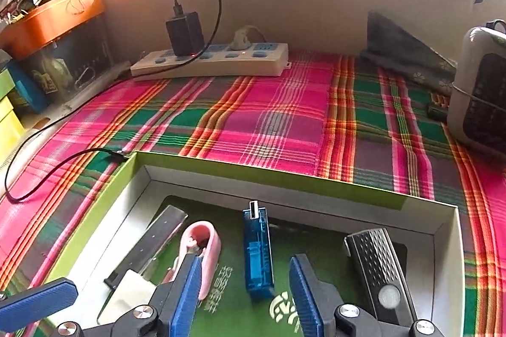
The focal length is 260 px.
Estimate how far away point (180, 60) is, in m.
0.36
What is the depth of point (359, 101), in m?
0.27
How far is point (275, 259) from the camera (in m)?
0.16
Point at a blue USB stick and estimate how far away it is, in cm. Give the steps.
Pixel: (257, 241)
Endpoints: (244, 251), (270, 249)
Size in the image = √((270 - 244)² + (251 - 249)²) = 26 px
Physical size ≈ 1.5 cm
Depth = focal length · physical size / size in the image = 260 · 1.5 / 26 = 15.0 cm
